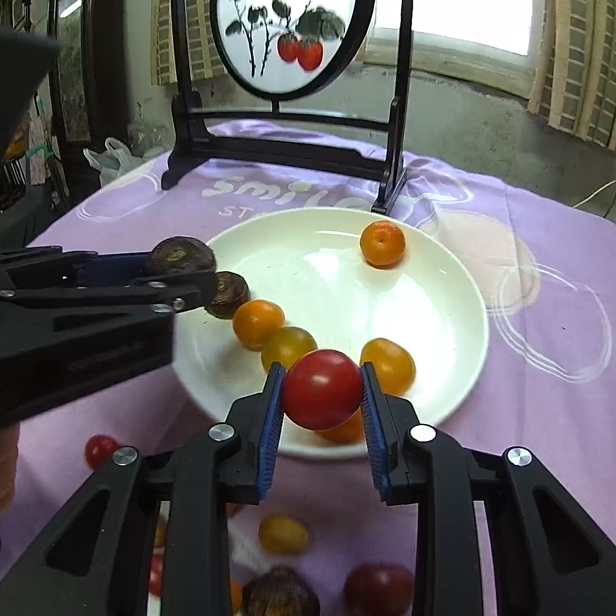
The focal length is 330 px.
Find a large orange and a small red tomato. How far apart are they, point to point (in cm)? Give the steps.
Large orange: pixel (381, 241), depth ≈ 29.9 cm
Small red tomato: pixel (322, 386), depth ≈ 10.2 cm
Difference across the image ≈ 9.4 cm
Depth difference = 29.9 − 10.2 = 19.7 cm
Distance = √(difference across the image² + depth difference²) = √(9.4² + 19.7²) = 21.8 cm
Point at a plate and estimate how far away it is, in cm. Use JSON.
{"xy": [301, 260], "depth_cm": 32.1}
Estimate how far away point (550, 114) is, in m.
0.544
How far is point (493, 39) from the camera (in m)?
0.657
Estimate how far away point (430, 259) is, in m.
0.298
